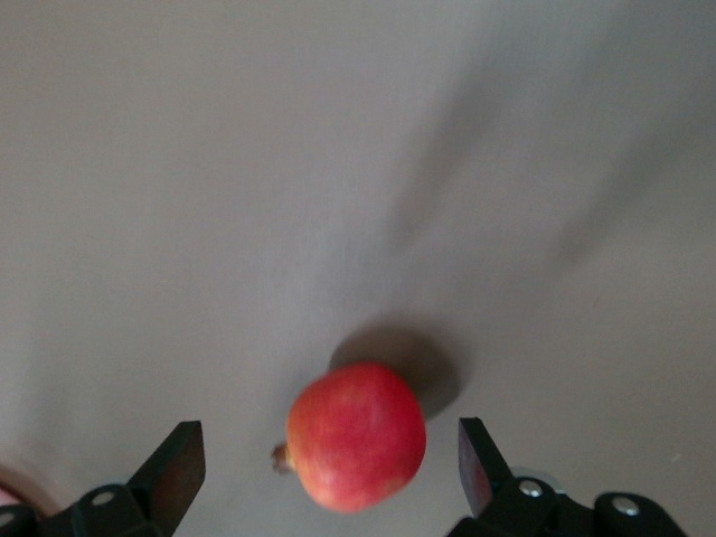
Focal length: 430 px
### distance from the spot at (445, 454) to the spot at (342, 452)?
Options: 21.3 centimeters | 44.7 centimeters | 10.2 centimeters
10.2 centimeters

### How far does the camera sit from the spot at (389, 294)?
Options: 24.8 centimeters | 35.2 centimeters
24.8 centimeters

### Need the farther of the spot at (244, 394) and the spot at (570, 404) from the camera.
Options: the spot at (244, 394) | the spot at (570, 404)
the spot at (244, 394)

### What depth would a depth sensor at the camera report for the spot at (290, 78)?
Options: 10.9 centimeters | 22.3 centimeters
22.3 centimeters

